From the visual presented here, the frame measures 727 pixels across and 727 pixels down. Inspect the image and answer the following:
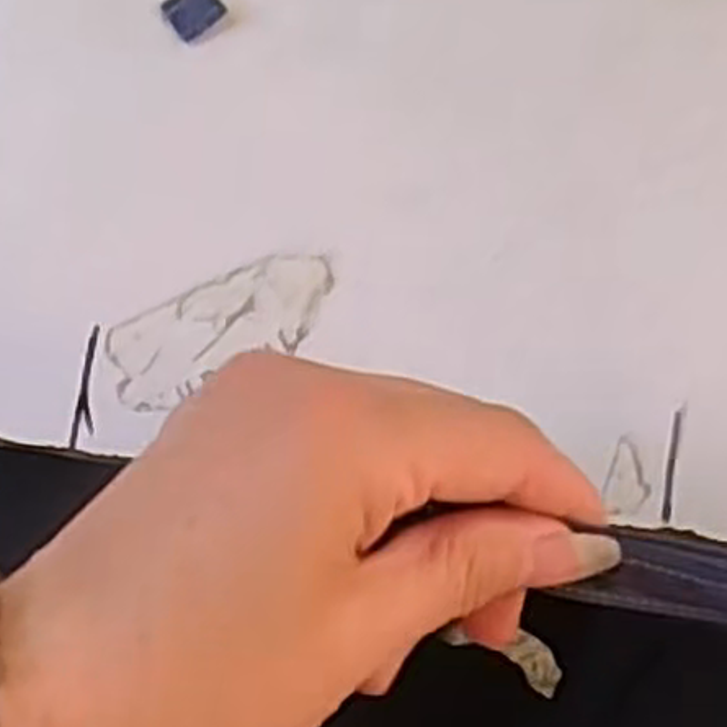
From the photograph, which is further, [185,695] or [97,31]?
[97,31]

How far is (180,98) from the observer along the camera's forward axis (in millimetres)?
304

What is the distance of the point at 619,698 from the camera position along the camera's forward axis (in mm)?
532

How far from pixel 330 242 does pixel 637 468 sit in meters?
0.094

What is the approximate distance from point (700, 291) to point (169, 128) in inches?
5.43

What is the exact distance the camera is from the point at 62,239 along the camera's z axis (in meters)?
0.298

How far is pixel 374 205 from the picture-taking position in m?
0.305

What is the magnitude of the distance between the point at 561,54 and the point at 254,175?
8.3cm

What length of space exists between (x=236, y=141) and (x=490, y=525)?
0.121 meters

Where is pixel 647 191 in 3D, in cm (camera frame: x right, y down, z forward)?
(7.1, -4.2, 30.9)

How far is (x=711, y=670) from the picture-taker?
51.1 cm

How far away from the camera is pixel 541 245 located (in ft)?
1.004

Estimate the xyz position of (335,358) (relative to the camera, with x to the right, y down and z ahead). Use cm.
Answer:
(-0.7, -0.1, 30.0)

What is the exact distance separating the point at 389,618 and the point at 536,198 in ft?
0.417

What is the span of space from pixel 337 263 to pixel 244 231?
2.4cm

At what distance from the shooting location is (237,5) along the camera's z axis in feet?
1.009

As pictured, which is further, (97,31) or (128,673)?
(97,31)

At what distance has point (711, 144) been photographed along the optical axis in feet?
1.021

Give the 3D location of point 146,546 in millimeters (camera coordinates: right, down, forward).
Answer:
(-38, 32, 210)

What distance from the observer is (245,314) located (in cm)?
29.9
